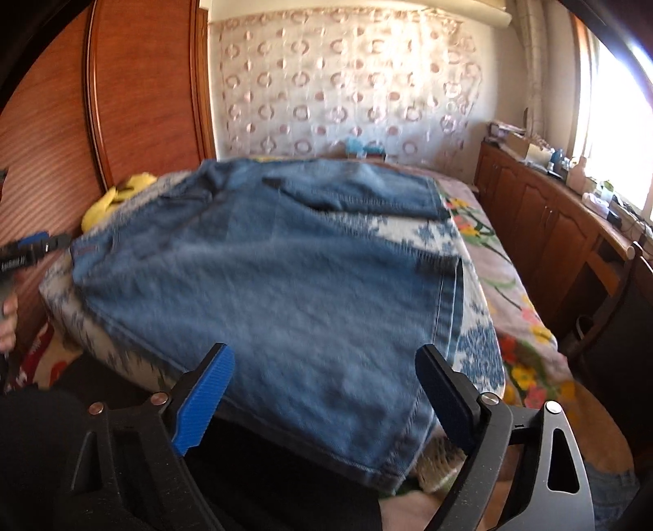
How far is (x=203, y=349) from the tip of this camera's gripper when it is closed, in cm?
7.2

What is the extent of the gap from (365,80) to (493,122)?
106.8 centimetres

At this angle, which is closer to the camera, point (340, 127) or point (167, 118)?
point (167, 118)

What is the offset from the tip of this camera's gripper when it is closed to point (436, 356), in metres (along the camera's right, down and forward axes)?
(0.044, -0.005, -0.038)

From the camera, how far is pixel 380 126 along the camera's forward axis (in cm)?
172.3

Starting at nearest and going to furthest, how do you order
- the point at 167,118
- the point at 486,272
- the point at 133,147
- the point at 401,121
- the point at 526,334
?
the point at 526,334 < the point at 486,272 < the point at 133,147 < the point at 167,118 < the point at 401,121

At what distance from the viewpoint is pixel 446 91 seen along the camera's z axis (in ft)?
4.476

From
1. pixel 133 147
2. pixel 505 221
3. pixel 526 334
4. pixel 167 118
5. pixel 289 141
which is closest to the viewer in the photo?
pixel 526 334

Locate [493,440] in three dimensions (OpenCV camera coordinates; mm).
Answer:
(45, 43, 46)

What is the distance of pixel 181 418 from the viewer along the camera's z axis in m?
0.057

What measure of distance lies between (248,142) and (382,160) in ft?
3.897

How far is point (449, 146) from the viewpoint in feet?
5.413

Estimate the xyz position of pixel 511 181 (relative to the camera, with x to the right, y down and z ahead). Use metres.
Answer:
(1.214, -0.640, 1.224)

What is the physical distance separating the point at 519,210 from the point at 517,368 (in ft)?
4.289

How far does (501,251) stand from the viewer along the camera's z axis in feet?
2.192

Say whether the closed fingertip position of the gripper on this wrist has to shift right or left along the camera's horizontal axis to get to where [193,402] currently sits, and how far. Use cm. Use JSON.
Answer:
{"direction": "left", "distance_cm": 4.4}

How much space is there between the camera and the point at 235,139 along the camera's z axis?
1.940 metres

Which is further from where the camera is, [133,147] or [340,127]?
[340,127]

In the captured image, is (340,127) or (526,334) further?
(340,127)

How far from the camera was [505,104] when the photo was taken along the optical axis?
1.280 metres

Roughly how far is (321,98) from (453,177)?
1263mm

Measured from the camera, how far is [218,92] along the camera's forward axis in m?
1.638

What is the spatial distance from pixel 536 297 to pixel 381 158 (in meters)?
1.414

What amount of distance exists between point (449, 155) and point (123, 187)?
213.4cm

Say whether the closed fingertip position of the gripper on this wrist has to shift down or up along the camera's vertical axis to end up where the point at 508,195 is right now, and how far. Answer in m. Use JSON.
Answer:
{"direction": "up", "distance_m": 0.589}

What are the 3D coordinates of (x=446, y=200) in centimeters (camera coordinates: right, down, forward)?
(52.3, -33.9, 96.5)

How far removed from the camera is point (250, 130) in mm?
1871
